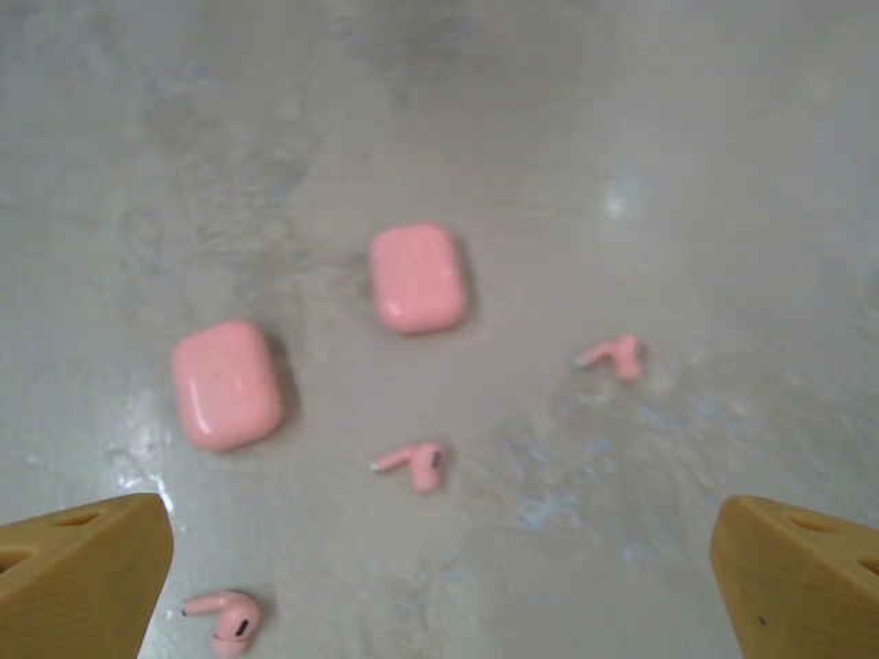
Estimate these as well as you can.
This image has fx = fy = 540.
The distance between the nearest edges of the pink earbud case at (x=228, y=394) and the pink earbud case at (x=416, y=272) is 6 cm.
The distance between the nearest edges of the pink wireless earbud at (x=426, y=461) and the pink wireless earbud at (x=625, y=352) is 8 cm.
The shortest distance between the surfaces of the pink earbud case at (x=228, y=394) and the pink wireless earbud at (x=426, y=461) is 5 cm.
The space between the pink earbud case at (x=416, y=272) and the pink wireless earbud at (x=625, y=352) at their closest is 6 cm.
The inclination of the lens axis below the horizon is 65°.
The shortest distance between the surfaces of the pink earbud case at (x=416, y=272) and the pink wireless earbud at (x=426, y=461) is 5 cm.
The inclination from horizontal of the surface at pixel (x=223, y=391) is 5°.
